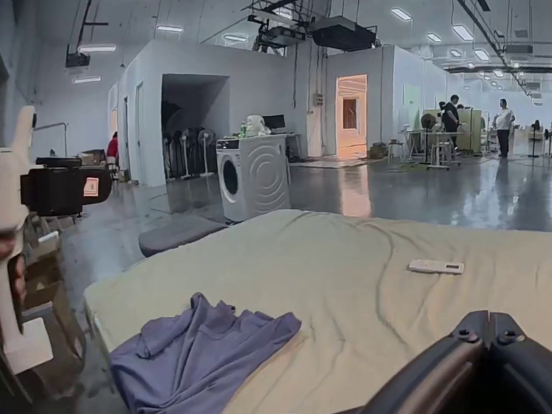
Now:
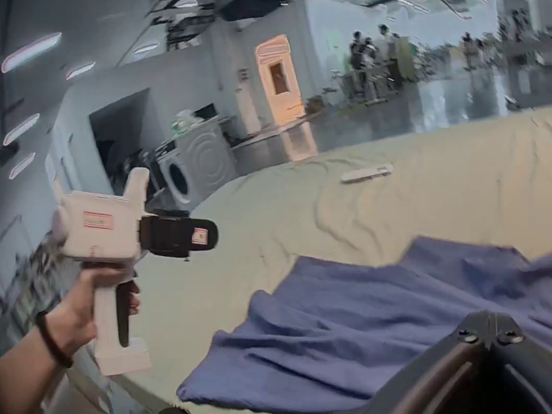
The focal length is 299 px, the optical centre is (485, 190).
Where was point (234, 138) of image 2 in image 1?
[294, 156]
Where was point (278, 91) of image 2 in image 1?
[346, 125]
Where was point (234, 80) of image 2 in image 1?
[309, 101]
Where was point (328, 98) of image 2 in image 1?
[393, 149]
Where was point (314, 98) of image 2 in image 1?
[379, 144]
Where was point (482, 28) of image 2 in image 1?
[550, 117]
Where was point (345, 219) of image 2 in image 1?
[410, 319]
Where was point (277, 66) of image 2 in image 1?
[351, 101]
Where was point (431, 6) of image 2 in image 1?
[506, 84]
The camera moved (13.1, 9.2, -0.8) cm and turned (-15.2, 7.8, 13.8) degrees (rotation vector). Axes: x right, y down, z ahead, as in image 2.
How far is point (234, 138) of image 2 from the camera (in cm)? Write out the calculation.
In image 1: (294, 156)
Lens distortion: too large to triangulate
Depth by eye ≈ 568.8 cm
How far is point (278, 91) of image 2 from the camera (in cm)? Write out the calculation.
In image 1: (346, 125)
Lens distortion: too large to triangulate
Depth by eye ≈ 611.9 cm
